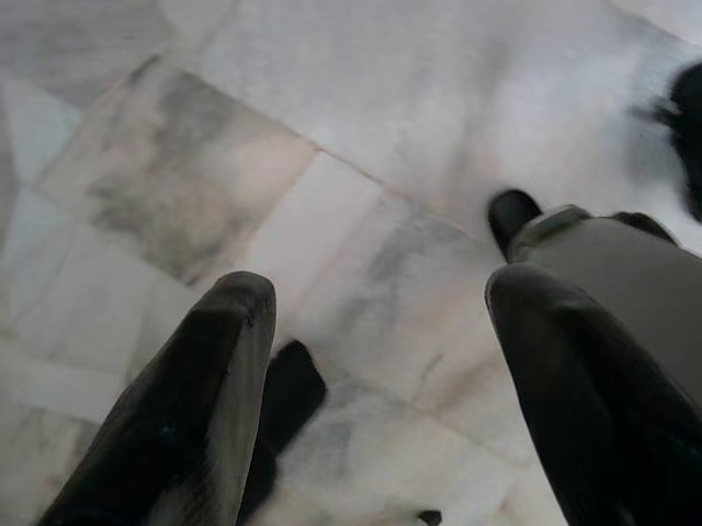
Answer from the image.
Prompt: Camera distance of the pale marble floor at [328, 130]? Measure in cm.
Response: 63.7cm.

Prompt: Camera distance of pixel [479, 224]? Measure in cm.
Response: 62.3cm.

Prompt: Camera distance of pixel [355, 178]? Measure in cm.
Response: 64.4cm.

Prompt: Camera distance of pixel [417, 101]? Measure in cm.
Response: 60.4cm.

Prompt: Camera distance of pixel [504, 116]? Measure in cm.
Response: 58.8cm.

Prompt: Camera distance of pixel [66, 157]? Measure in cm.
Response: 76.0cm.

